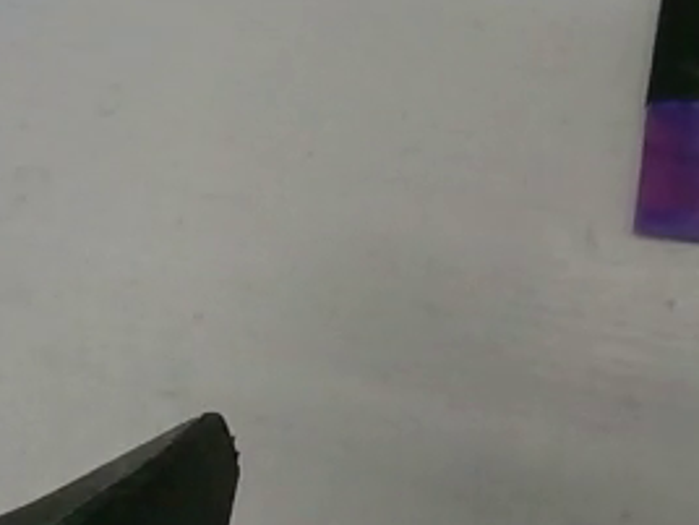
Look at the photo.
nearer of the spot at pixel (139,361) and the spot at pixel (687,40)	spot at pixel (687,40)
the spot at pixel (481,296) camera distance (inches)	10.5
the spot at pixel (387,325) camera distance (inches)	10.9
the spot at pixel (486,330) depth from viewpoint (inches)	10.5
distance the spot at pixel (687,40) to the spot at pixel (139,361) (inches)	6.8
